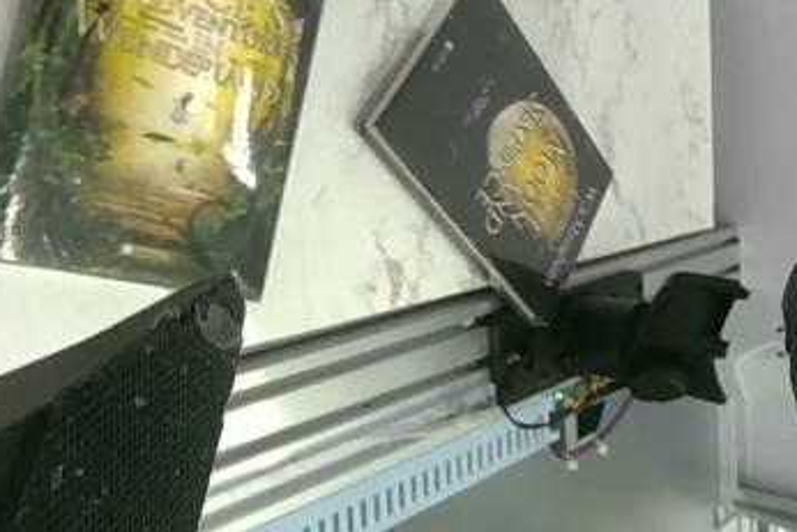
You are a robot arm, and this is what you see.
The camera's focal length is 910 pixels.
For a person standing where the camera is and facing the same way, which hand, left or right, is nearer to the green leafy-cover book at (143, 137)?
Left.
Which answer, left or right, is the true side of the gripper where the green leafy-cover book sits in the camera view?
Left.
